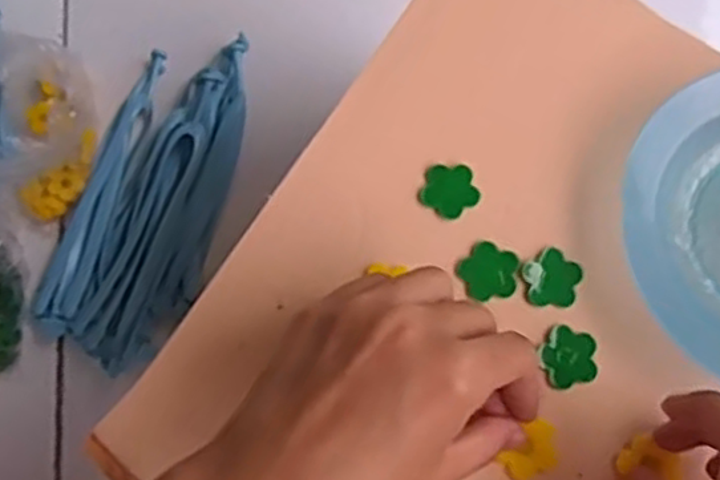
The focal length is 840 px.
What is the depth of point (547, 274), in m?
0.33
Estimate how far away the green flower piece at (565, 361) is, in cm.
32.6
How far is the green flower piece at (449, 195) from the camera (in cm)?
34.6
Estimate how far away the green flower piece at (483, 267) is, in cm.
33.6
